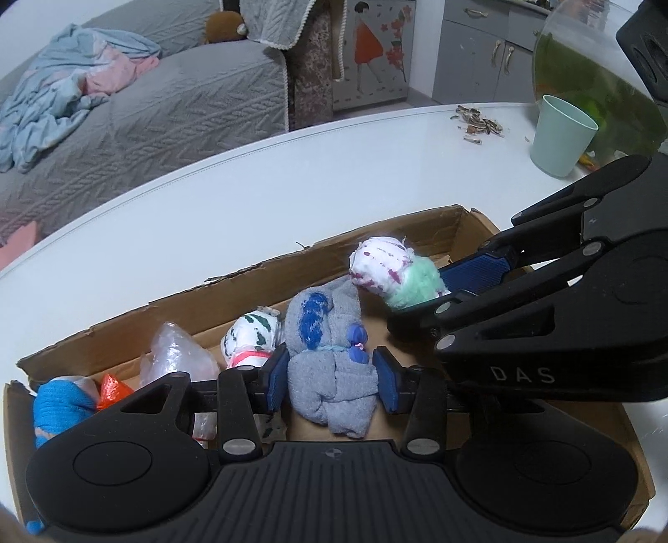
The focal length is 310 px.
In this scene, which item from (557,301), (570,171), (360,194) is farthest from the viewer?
(570,171)

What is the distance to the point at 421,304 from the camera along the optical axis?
0.467 feet

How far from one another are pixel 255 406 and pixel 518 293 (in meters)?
0.095

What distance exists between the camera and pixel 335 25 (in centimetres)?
77.0

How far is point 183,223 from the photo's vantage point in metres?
0.242

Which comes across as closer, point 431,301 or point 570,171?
point 431,301

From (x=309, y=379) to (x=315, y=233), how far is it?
129 mm

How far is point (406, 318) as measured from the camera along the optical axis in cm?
14.7

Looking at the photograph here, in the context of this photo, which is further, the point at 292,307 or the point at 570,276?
the point at 292,307

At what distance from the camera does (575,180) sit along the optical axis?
0.959 feet

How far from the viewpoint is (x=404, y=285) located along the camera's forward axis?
0.490 ft

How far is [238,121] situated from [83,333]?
923 mm

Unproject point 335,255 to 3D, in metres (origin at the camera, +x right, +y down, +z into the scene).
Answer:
(0.001, -0.015, 0.172)

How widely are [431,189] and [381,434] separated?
20.9 cm

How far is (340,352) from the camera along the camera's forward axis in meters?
0.135

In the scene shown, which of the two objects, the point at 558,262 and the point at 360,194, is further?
the point at 360,194

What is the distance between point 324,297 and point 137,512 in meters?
0.123

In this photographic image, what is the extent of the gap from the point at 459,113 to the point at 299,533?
18.31 inches

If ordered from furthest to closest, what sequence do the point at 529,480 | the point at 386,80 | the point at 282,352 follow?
the point at 386,80 → the point at 282,352 → the point at 529,480

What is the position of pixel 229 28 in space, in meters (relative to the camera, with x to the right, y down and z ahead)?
(-0.415, -1.007, 0.876)

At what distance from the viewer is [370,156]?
0.960 feet

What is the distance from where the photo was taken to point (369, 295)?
0.190 m

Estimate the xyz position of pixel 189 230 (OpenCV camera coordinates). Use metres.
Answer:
(-0.120, -0.044, 0.237)
